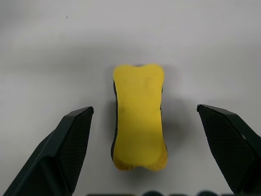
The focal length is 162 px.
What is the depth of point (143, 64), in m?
0.14
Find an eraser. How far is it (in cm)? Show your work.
Position in the image: (138, 116)
Edge pixels: (139, 66), (139, 166)
Size in pixels = 166 - 66 = 100 px
Actual size ≈ 6.6 cm
Distance from the camera = focal length · actual size / size in pixels = 162 · 6.6 / 100 = 10.7 cm
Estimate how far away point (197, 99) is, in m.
0.12
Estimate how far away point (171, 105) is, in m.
0.12
